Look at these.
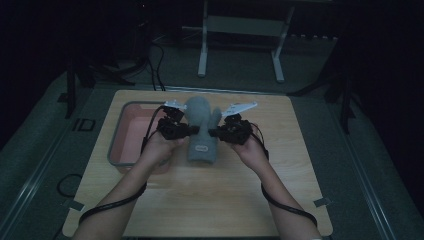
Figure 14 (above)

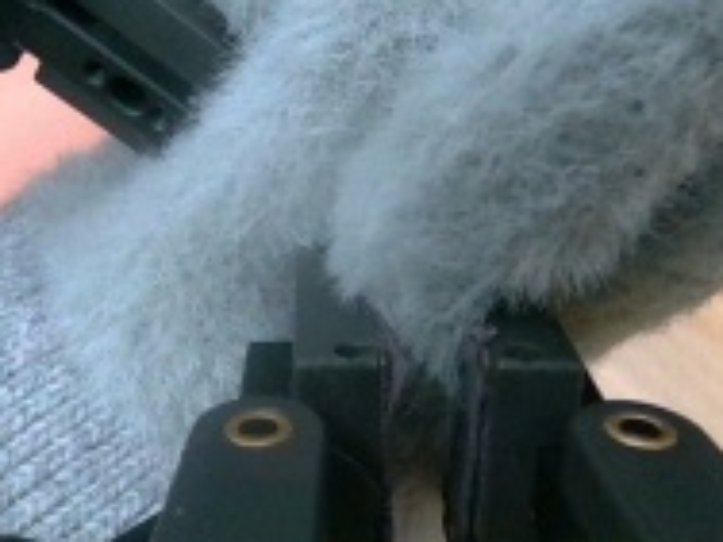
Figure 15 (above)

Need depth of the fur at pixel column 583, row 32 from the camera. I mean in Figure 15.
That's 76 mm.

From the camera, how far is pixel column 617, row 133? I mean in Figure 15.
Looks like 77 mm.

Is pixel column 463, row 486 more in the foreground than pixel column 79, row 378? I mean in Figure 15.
Yes

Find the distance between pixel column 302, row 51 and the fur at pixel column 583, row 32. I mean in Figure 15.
Just about 30 mm.

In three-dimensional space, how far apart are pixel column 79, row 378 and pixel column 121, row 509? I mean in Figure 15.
~18 mm

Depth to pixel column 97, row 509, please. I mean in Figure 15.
Looks like 108 mm.

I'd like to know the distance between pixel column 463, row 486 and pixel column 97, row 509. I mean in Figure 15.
Straight line: 53 mm.

